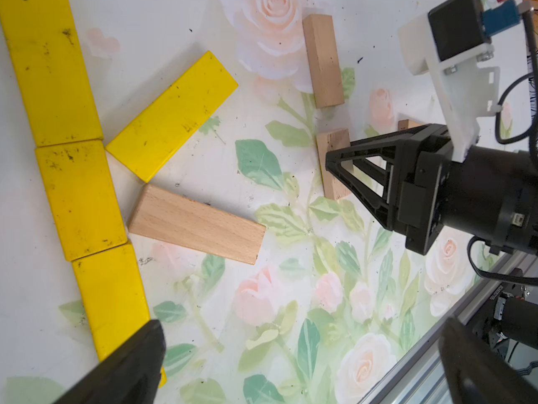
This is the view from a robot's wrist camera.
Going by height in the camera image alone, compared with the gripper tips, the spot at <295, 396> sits lower.
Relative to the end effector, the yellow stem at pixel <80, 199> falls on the left.
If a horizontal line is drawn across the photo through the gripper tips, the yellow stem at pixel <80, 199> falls above it.
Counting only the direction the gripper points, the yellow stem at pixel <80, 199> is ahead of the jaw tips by 7cm.
